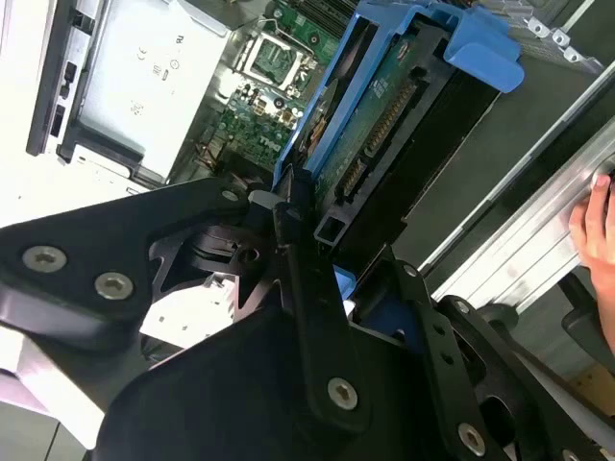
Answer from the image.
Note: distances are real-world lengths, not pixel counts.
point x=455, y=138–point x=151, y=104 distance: 10 inches
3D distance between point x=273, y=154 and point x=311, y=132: 11 inches
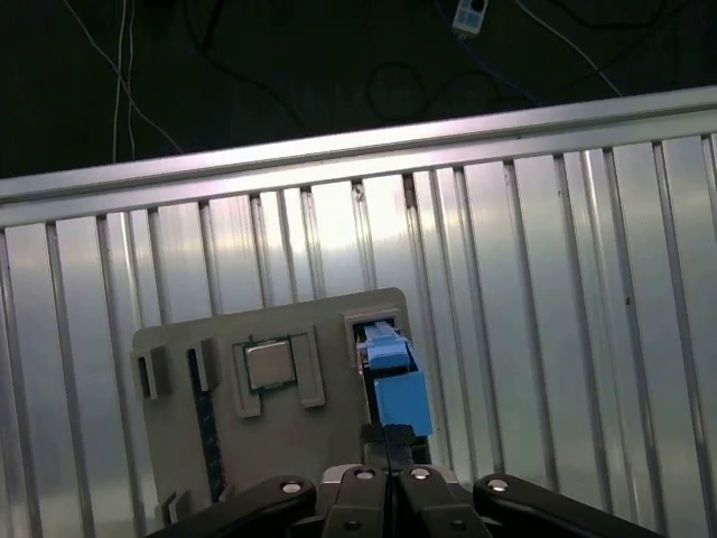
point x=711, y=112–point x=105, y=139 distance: 51 inches
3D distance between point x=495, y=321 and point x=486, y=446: 4 inches
